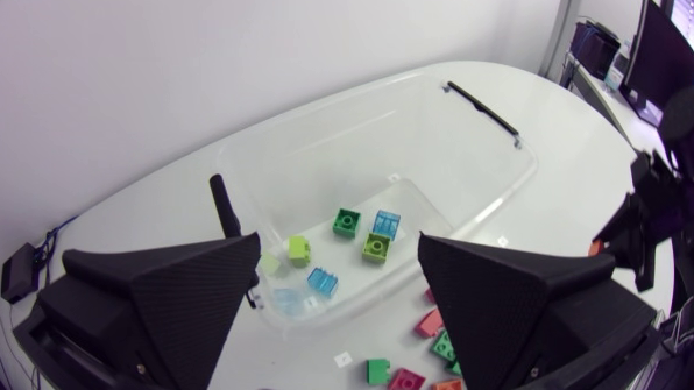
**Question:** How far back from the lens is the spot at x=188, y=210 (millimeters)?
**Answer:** 398 mm or so.

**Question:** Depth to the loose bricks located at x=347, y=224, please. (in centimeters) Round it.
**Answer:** Somewhere near 35 cm.

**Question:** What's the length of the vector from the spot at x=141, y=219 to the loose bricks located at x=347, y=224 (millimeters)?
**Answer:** Roughly 385 mm in a straight line.

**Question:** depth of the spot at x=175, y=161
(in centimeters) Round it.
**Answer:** About 47 cm.

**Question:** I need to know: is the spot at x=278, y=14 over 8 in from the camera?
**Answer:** Yes

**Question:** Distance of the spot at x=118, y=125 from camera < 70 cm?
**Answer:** Yes

